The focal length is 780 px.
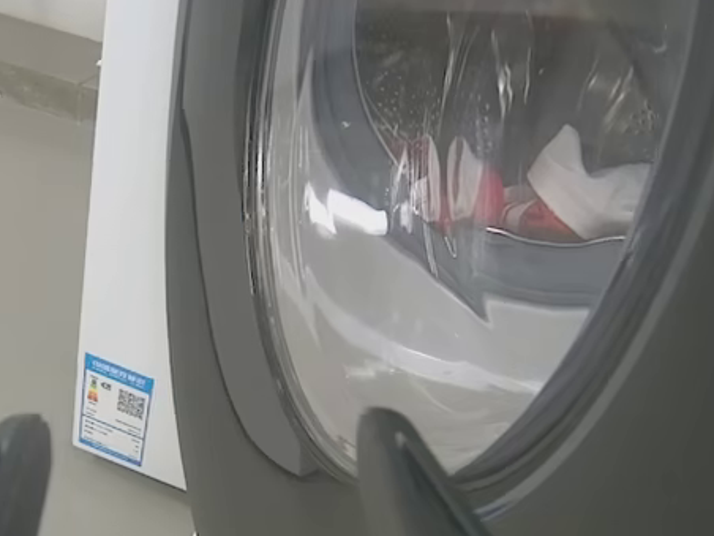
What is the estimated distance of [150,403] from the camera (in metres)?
0.659

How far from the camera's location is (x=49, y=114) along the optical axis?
1.218 meters

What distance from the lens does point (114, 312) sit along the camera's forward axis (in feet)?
2.018

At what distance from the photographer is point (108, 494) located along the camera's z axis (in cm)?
69.6

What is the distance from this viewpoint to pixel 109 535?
2.151 ft

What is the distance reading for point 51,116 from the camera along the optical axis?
1.218 metres
